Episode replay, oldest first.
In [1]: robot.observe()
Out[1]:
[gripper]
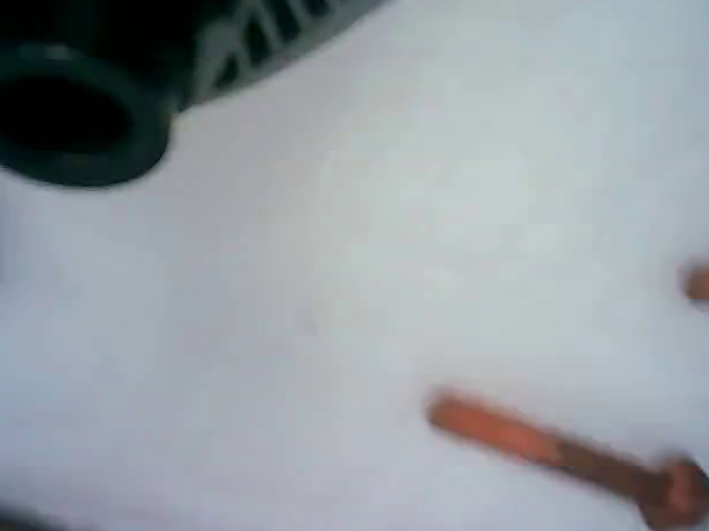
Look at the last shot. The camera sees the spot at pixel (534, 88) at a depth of 120 millimeters.
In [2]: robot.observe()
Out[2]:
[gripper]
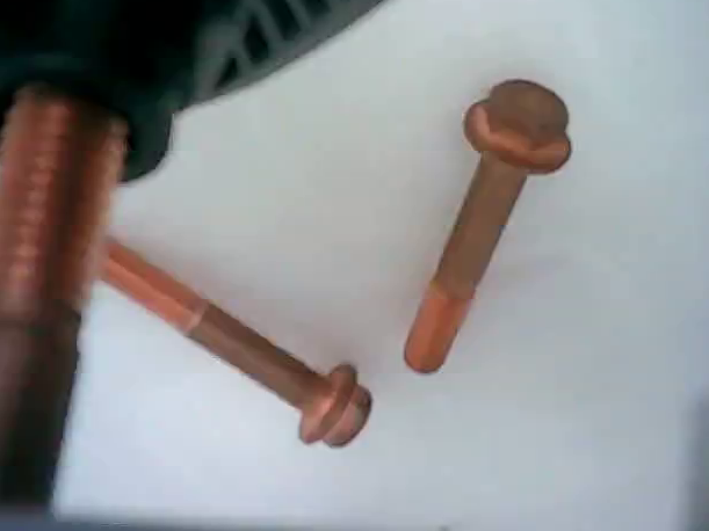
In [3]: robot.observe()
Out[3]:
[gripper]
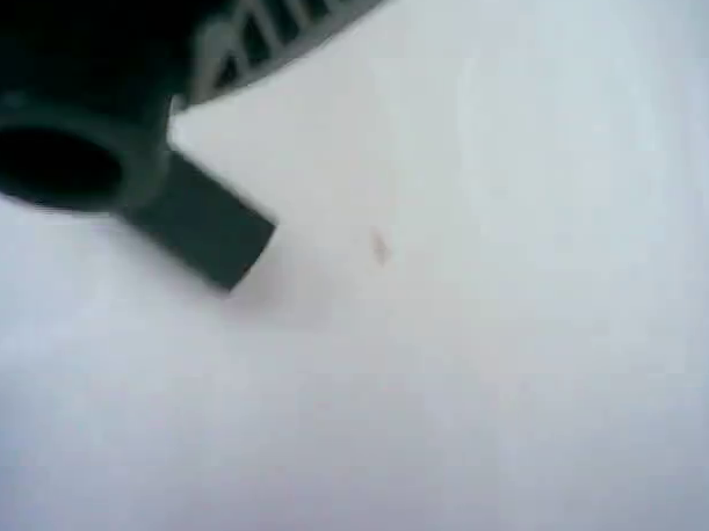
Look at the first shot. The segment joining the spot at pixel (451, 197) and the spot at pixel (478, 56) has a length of 32 millimeters.
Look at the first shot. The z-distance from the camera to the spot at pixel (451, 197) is 127 millimeters.
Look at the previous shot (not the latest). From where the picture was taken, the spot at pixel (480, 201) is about 106 millimeters away.
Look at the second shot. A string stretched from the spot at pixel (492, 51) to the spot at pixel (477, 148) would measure 21 millimeters.
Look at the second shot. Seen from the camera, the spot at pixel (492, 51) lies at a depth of 106 millimeters.
